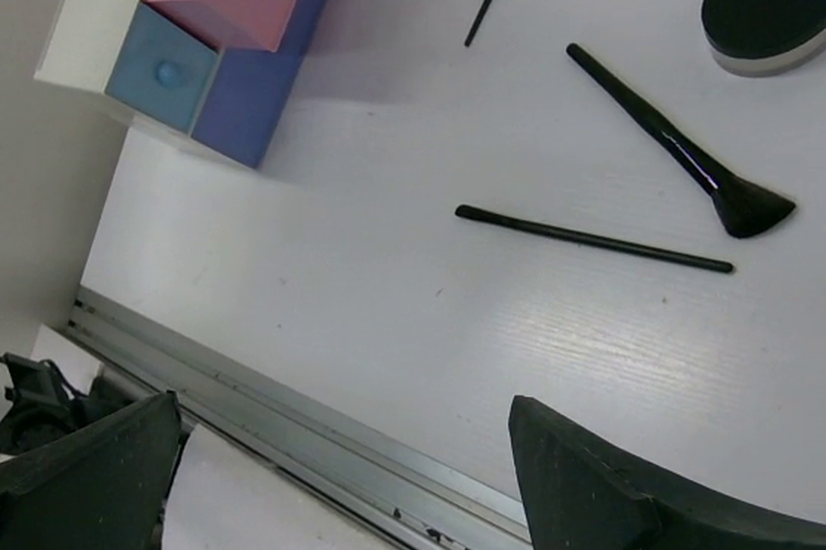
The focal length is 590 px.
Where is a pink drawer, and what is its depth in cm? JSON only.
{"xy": [229, 14], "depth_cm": 41.9}
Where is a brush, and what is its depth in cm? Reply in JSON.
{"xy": [748, 207], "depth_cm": 29.5}
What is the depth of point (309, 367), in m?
0.480
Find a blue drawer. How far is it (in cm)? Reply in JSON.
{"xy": [164, 69], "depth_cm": 47.1}
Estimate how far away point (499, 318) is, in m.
0.380
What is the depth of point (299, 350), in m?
0.491
